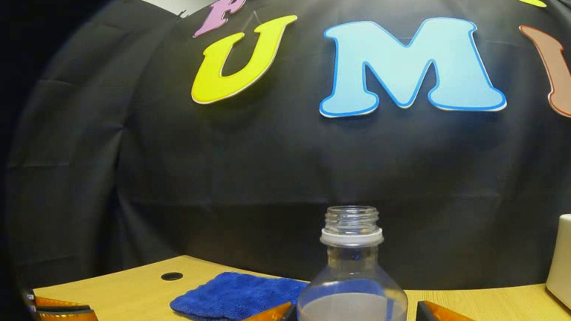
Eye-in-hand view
Operator: Could you work out the distance between the point at (236, 52) and the point at (535, 288)?
[a] 0.95 metres
[b] 0.57 metres
Robot: a
Operator: Could you work out the distance between the point at (160, 244) and the point at (531, 65)?
[a] 1.73 metres
[b] 0.49 metres
[c] 1.14 metres
[d] 0.75 metres
Robot: c
Operator: Could you work out the distance between the point at (392, 183) and the point at (175, 183)?
[a] 1.12 metres
[b] 0.31 metres
[c] 0.59 metres
[d] 2.12 metres
Robot: c
Operator: Which of the point at (529, 231) and the point at (160, 244) is the camera farther from?
[a] the point at (529, 231)
[b] the point at (160, 244)
Robot: b
Operator: Estimate the camera's range to the point at (535, 288).
[a] 0.25 metres
[b] 0.11 metres
[c] 0.17 metres
[d] 0.38 metres
Robot: c
Operator: is the point at (392, 183) nearer to camera compared to the point at (175, 183)
[a] Yes
[b] No
Robot: a
